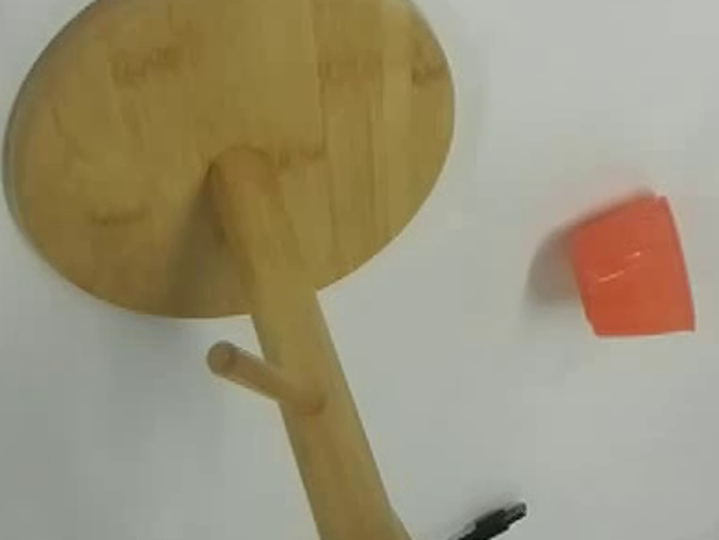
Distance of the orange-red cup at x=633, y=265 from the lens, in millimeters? 570 mm.
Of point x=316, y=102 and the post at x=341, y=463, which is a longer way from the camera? Point x=316, y=102.
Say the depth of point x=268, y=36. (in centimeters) 45.5 cm.
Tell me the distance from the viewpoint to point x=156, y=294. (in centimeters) 52.8 cm.
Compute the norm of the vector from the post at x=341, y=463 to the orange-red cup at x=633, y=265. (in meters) 0.218 m.
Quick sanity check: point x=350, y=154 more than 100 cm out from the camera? No.
